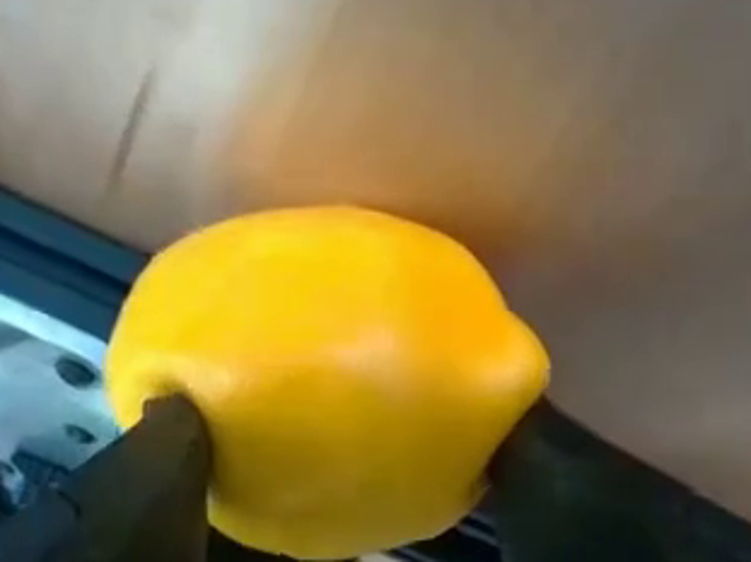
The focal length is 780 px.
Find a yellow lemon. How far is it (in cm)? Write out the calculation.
Pixel: (315, 317)
Edges: (200, 232), (458, 517)
Span in the image = √((458 - 200)² + (517 - 232)²) = 384 px
Actual span ≈ 5.3 cm
Distance from the camera = focal length × actual span / span in the image = 780 × 5.3 / 384 = 10.8 cm
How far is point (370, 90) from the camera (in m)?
0.099
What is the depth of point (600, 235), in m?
0.107
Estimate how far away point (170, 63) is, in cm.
10.7
